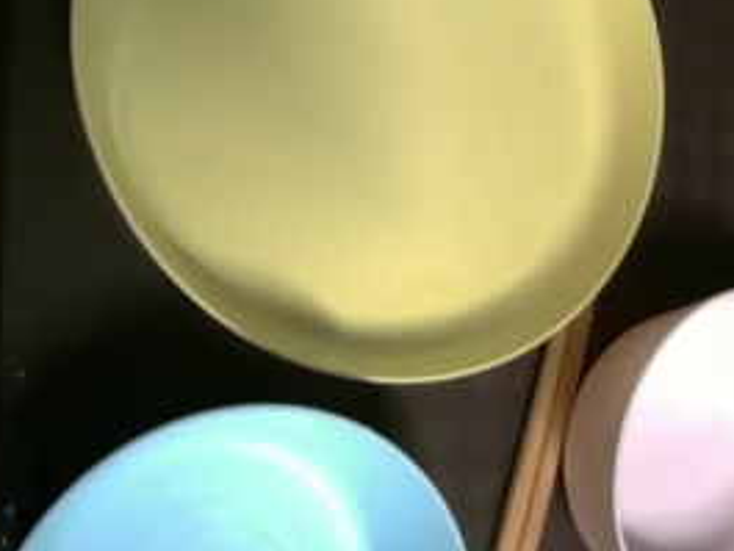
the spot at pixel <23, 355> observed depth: 24 centimeters
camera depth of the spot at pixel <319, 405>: 27 centimeters
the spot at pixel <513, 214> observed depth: 29 centimeters
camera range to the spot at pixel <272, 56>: 27 centimeters
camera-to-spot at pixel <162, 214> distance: 25 centimeters
